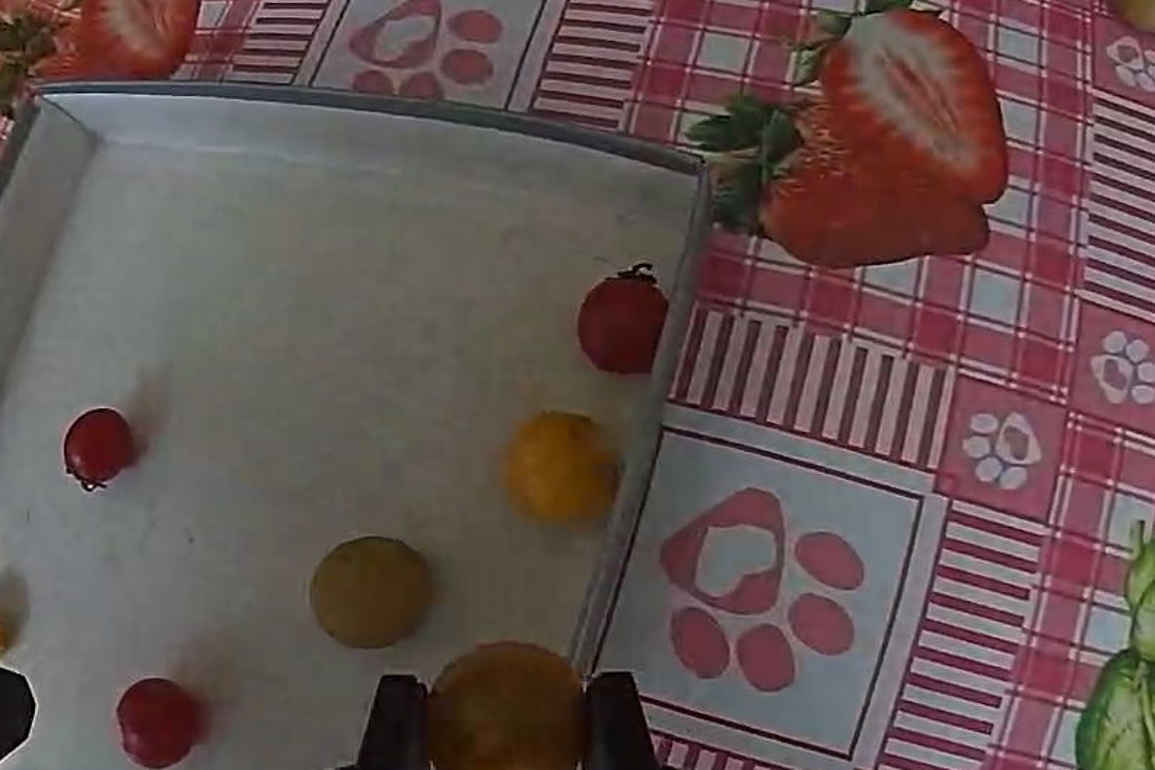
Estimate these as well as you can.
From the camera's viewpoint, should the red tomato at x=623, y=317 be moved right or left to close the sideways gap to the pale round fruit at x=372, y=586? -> Left.
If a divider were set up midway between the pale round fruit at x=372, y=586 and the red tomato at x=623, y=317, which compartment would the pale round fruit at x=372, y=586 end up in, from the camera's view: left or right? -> Left.
